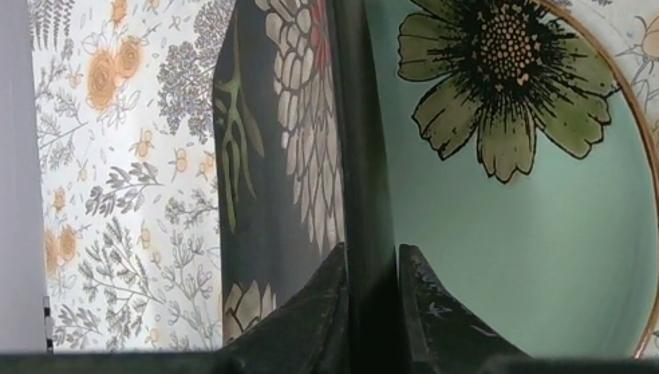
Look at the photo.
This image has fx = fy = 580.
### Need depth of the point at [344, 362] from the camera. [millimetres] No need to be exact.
94 mm

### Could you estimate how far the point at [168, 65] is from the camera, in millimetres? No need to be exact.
393 mm

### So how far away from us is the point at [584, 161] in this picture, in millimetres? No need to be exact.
200 mm

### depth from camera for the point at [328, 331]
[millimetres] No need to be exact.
89 mm

